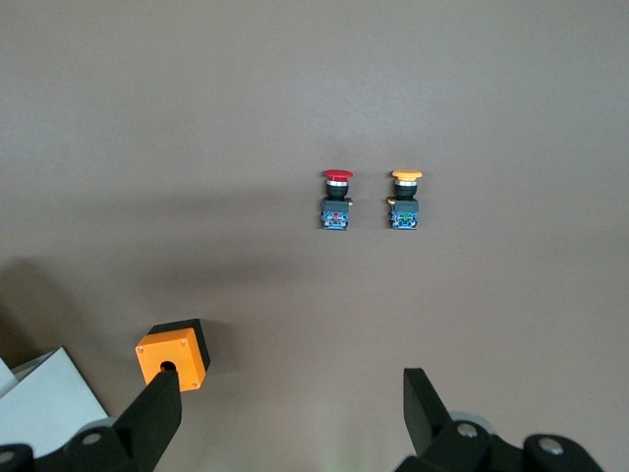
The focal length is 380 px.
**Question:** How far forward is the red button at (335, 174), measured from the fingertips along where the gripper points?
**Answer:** 0.342 m

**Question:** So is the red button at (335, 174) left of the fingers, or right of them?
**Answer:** right

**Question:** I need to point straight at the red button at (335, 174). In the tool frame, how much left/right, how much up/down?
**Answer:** right: 0.038 m; up: 0.102 m

